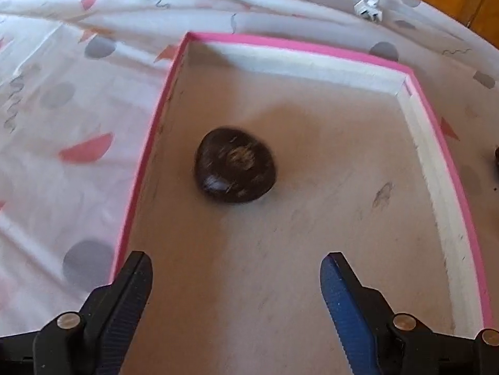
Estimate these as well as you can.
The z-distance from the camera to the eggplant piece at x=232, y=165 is 16.8 cm.
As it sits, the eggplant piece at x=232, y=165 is 2.5 cm tall.
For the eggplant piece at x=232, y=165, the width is 4.3 cm.
